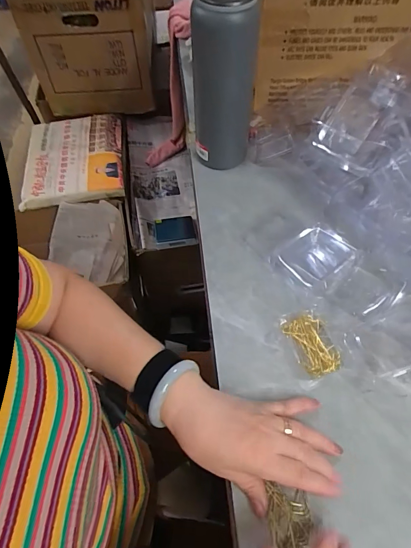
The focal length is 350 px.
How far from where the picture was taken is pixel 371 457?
34.1cm

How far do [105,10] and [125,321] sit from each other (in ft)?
3.038

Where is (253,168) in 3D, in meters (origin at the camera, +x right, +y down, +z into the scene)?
(0.078, -0.171, 0.566)

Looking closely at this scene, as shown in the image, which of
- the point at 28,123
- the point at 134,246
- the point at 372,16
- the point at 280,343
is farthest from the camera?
the point at 28,123

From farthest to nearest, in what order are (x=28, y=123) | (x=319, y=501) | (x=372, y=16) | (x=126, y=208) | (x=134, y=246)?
(x=28, y=123) → (x=126, y=208) → (x=134, y=246) → (x=372, y=16) → (x=319, y=501)

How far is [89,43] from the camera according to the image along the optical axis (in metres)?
0.981

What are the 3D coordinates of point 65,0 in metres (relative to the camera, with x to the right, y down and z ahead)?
(-0.357, -0.697, 0.892)

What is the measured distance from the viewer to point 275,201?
0.525 meters

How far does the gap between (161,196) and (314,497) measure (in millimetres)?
883

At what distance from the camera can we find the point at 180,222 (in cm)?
97.9

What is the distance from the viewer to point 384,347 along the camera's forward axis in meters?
0.400

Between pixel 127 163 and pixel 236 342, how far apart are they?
835 millimetres

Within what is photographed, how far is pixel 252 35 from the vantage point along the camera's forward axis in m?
0.417

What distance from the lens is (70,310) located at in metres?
0.377

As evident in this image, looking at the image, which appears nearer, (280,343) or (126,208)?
(280,343)

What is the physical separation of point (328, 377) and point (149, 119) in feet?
3.724

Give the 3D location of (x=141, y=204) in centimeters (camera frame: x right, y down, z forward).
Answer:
(-19.0, -20.4, 103.3)

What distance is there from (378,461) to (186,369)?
20.5cm

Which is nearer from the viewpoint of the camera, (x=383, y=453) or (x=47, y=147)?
(x=383, y=453)

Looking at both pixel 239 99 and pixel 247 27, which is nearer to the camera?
pixel 247 27

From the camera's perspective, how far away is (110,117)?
114.4cm

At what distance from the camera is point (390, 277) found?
45.0 cm

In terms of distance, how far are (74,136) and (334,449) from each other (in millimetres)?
1095
